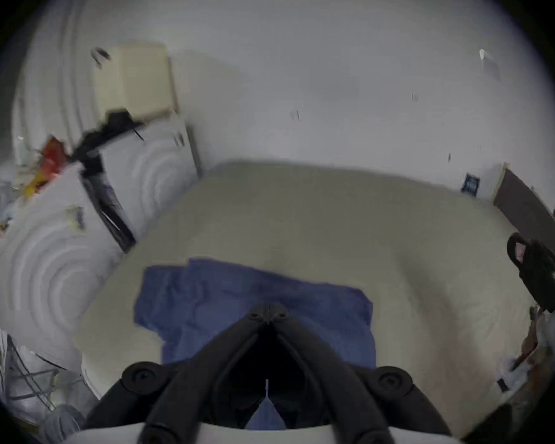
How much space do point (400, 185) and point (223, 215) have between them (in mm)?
835

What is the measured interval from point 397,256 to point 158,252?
687 mm

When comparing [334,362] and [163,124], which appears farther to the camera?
[163,124]

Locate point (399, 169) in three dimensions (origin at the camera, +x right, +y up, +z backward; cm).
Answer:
(71.1, 30.9, -87.1)

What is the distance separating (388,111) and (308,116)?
0.427m

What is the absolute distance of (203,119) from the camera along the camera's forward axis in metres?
0.909

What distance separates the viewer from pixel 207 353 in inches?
2.24

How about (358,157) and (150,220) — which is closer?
(150,220)

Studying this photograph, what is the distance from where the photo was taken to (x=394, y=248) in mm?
439

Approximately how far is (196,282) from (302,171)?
693 mm

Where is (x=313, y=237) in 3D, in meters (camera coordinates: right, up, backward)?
(0.098, -0.042, -0.488)

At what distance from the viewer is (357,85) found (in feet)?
2.171

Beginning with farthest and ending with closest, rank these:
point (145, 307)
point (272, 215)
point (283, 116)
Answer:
point (283, 116)
point (272, 215)
point (145, 307)

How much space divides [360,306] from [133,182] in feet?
2.754

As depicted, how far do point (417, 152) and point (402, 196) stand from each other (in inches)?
15.70

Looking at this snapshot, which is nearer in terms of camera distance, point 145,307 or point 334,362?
point 334,362

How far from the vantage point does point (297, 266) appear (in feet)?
1.359

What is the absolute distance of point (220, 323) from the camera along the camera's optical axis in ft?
0.999

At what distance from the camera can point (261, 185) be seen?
745 millimetres

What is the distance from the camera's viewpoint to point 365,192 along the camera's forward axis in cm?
69.3

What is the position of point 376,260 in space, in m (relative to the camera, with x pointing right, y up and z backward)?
(0.257, -0.097, -0.414)

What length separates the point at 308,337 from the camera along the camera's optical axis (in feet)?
0.234

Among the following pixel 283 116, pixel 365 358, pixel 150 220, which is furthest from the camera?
pixel 283 116
